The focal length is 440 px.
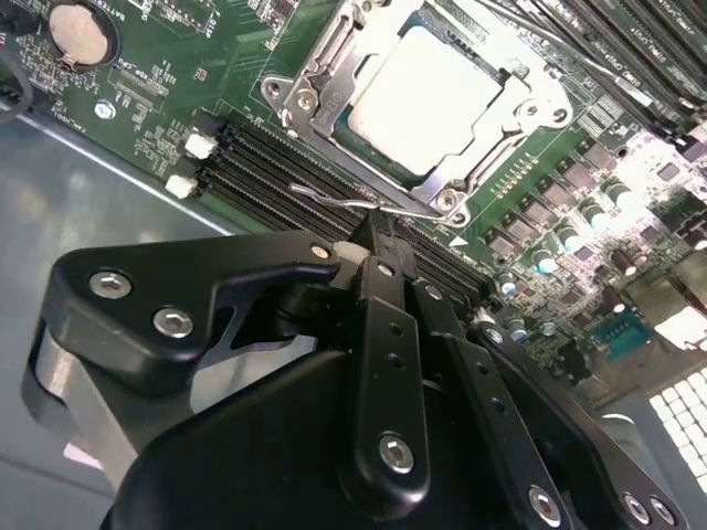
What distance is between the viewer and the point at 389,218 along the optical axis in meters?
0.16

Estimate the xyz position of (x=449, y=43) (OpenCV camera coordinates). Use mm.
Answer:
(33, -75, 149)

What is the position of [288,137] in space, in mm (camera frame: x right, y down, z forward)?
(-25, -51, 176)

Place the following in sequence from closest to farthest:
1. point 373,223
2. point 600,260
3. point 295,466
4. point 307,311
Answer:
point 295,466 → point 307,311 → point 373,223 → point 600,260

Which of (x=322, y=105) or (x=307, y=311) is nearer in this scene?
(x=307, y=311)

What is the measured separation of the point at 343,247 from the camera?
0.13 meters

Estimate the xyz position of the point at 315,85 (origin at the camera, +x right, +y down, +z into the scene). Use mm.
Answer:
(-13, -65, 160)

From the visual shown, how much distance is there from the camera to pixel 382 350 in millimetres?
83

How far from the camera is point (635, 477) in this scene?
0.281ft

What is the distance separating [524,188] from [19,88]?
20.2 centimetres

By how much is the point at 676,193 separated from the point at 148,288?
20.4 centimetres

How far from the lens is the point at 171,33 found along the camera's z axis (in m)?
0.16

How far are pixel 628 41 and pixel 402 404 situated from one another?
0.15 m

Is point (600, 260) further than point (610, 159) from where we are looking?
Yes

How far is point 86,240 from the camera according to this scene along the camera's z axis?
0.654 feet

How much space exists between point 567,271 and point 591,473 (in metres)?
0.14

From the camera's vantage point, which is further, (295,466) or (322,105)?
(322,105)

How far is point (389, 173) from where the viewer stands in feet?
0.59

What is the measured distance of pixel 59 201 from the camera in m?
0.19

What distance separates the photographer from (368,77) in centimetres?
15.5

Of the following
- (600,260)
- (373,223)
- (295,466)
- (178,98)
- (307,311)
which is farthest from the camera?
(600,260)

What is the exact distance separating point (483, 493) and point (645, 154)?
16.2cm
